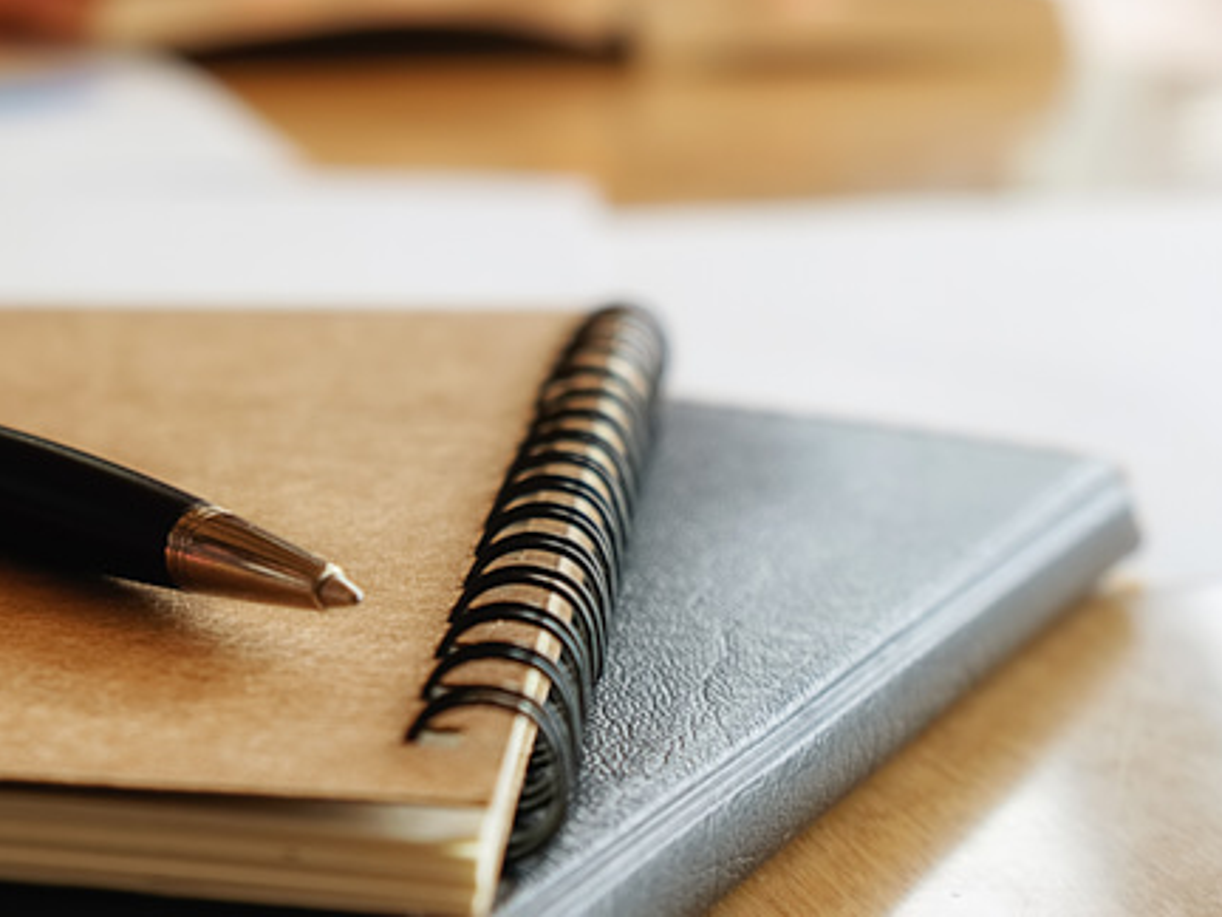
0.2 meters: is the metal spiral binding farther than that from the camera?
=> yes
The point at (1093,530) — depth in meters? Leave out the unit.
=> 0.399
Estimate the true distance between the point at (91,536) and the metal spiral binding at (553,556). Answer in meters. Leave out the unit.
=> 0.059
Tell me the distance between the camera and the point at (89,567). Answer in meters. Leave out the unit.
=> 0.316
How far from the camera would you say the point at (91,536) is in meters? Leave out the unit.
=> 0.312
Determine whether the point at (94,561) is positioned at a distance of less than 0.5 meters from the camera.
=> yes
